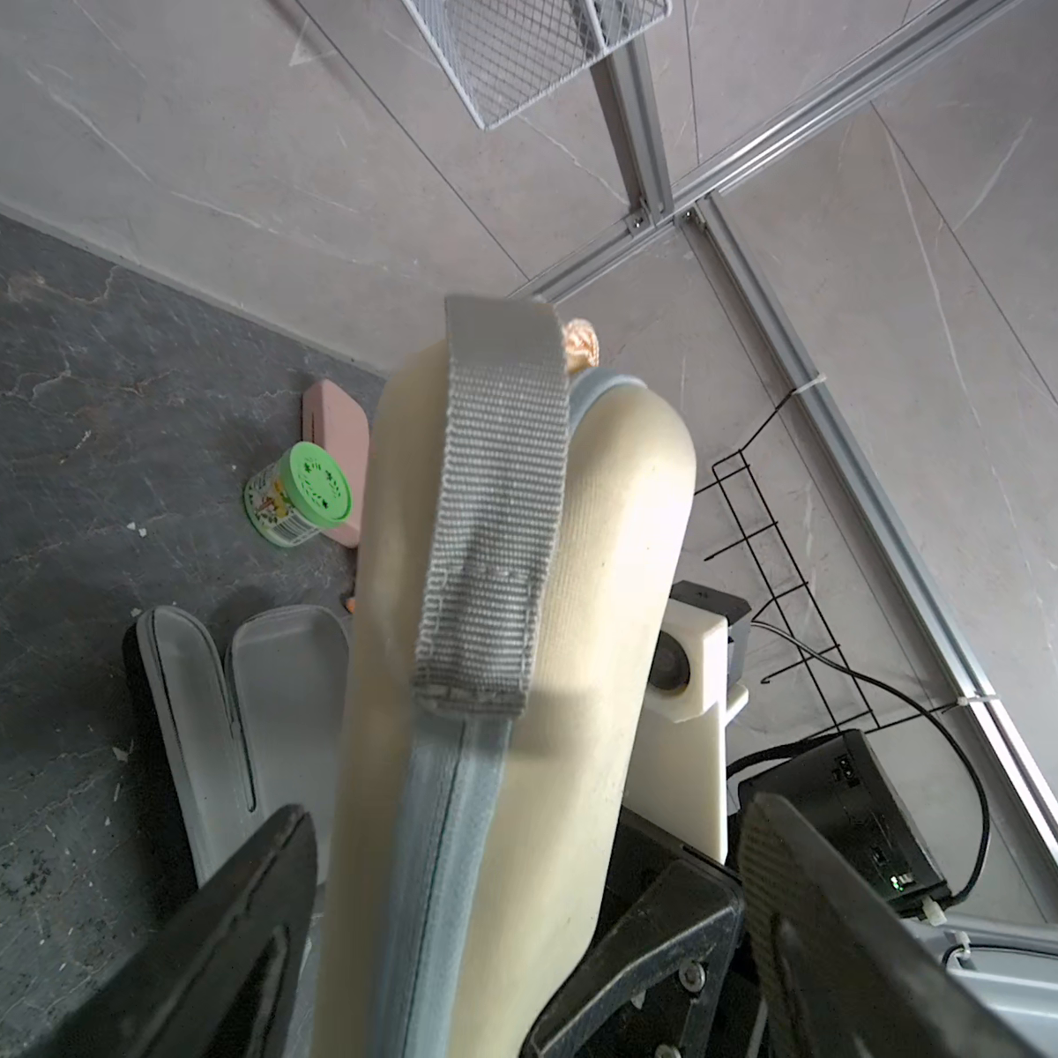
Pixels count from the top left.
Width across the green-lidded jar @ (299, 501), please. Close to 79 mm.
